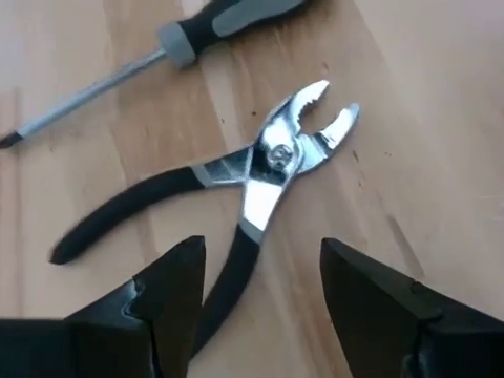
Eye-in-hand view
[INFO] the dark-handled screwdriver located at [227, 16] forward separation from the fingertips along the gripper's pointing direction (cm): 8
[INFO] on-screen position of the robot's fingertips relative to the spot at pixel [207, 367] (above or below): above
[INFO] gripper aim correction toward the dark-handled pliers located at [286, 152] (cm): 1 to the right, 2 up
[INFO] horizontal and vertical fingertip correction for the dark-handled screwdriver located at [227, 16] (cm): 1 to the left, 8 up
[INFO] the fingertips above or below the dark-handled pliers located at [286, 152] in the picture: below
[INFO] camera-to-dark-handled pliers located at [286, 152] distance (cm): 15
